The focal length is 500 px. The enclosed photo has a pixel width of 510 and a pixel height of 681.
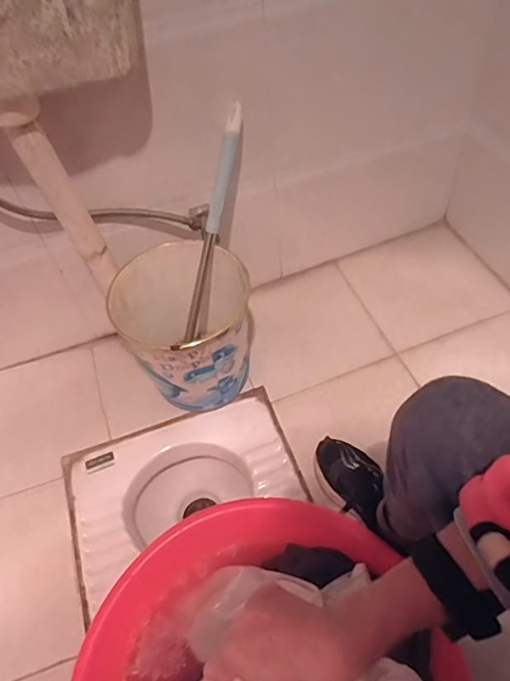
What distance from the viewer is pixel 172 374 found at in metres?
0.89

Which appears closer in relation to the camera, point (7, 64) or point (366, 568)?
point (7, 64)

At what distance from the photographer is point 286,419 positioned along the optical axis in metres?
1.01

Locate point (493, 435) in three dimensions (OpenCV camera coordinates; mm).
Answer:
(193, 76, 401)

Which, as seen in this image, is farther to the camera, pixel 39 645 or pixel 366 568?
pixel 39 645

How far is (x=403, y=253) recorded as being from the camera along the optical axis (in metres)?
1.22

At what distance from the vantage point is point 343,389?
1.03 metres

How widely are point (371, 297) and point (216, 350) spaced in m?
0.50

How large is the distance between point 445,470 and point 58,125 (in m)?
0.79

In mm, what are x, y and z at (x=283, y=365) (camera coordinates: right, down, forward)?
(63, 55, 1092)

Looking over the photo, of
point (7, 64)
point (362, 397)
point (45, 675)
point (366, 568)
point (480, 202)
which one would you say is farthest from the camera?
point (480, 202)

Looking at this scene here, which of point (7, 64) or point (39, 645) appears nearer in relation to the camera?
point (7, 64)

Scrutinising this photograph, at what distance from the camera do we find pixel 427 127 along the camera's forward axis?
3.399 ft

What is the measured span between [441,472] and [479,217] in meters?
0.90

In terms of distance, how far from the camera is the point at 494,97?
3.109ft

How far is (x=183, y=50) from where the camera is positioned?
2.536 feet

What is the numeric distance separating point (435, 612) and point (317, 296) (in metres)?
0.90

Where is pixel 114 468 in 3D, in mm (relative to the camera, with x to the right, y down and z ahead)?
(-279, 253, 983)

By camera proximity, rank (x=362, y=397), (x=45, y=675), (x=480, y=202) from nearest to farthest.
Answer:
1. (x=45, y=675)
2. (x=362, y=397)
3. (x=480, y=202)

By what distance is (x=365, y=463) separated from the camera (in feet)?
2.81

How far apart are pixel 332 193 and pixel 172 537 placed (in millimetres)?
807

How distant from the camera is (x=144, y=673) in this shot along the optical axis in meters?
0.69

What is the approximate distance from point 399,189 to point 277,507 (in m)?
0.79
